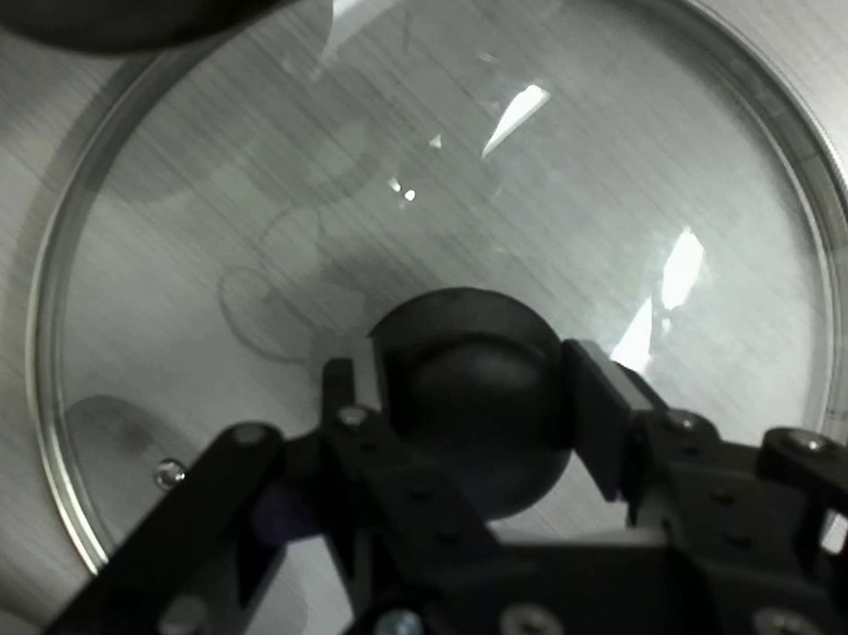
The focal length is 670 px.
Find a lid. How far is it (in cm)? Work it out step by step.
Pixel: (518, 136)
Opposite edges: (35, 301), (838, 174)
Size in pixels = sqrt((838 - 35)**2 + (301 - 174)**2) = 813 px
Real size ~ 24.1 cm
Distance = focal length * real size / size in pixels = 670 * 24.1 / 813 = 19.9 cm
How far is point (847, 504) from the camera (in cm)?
10.5
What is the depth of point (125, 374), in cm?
20.9
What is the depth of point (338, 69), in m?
0.195
